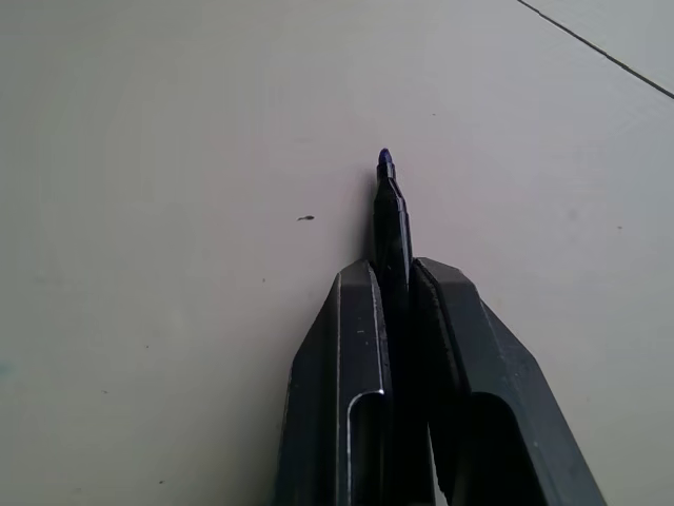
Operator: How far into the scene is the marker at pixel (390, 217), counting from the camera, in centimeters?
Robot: 9.9 cm
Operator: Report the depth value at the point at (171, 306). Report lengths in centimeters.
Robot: 9.9 cm
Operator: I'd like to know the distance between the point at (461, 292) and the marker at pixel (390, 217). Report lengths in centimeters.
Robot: 3.2 cm
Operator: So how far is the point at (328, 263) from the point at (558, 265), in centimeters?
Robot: 6.0 cm
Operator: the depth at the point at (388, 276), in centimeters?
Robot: 9.0 cm
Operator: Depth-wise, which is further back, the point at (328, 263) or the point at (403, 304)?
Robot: The point at (328, 263)
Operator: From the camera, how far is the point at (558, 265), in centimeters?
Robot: 10.8 cm
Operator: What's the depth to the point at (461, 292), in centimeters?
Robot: 7.3 cm
